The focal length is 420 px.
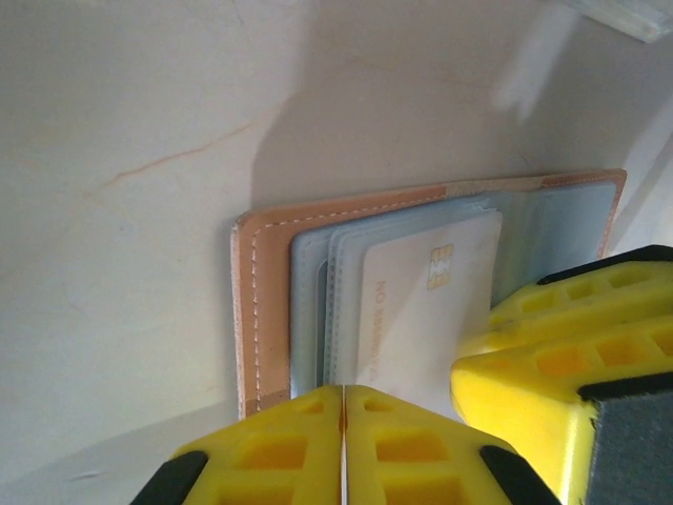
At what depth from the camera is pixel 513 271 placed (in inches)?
5.30

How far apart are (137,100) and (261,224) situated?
29 millimetres

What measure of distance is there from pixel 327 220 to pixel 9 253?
2.09 inches

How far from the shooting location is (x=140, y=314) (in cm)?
7.3

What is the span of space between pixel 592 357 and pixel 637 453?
0.02 m

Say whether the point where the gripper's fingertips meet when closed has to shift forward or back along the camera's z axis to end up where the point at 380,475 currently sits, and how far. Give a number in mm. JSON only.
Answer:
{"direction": "back", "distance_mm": 36}

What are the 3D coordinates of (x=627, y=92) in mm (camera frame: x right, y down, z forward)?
(108, -59, 152)

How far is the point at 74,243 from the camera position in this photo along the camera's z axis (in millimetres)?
63

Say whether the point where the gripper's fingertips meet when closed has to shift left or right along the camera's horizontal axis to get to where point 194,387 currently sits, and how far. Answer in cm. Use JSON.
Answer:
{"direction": "left", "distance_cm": 3.1}

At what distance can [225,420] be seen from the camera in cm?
9.2

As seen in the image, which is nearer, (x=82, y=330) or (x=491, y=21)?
(x=82, y=330)

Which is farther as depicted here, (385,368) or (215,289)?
(385,368)

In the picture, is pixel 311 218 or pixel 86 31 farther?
pixel 311 218

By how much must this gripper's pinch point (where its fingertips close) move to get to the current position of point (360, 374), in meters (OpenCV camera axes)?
(0.004, -0.006, 0.005)

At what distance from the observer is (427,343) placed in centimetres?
11.2

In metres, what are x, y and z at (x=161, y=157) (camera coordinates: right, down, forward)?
(-0.028, -0.015, 0.067)

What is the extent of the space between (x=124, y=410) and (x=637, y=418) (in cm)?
9.7

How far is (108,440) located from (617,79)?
0.18m

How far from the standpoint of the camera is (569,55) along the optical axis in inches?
4.84

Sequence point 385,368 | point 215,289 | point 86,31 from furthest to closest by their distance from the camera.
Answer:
point 385,368 > point 215,289 > point 86,31

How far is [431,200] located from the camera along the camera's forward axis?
4.14 inches

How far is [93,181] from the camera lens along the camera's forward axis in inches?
2.44

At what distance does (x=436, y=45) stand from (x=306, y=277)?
59mm

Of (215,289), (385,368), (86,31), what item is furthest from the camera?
(385,368)

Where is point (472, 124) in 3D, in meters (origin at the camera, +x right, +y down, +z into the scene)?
(0.036, -0.033, 0.108)

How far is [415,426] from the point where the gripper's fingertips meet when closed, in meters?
0.03

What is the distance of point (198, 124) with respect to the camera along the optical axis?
0.07 meters
